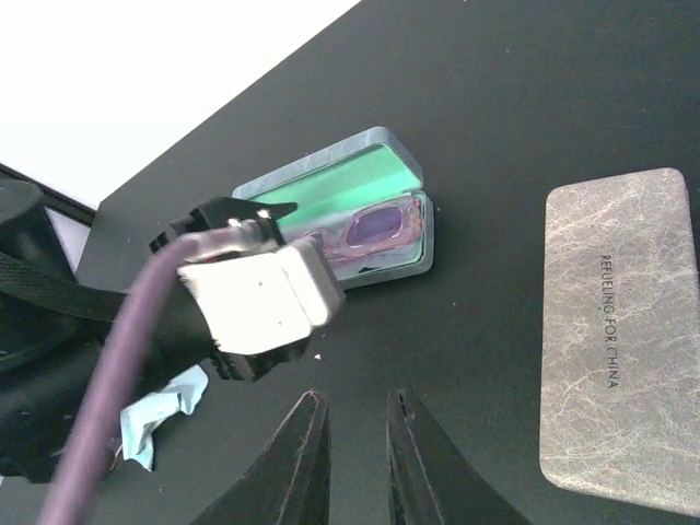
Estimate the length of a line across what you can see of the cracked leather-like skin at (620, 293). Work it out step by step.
Actual size ~ 15.5 cm
Edges: (620, 176), (620, 499)
Apparent size = 499 - 176 = 323 px
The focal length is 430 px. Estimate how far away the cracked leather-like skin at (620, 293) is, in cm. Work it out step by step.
Distance = focal length * actual size / apparent size = 430 * 15.5 / 323 = 20.6 cm
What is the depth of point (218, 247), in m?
0.182
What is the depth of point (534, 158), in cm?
30.4
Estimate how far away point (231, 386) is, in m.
0.400
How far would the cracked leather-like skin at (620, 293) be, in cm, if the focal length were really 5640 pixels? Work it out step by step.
Distance = focal length * actual size / apparent size = 5640 * 15.5 / 323 = 270.7 cm
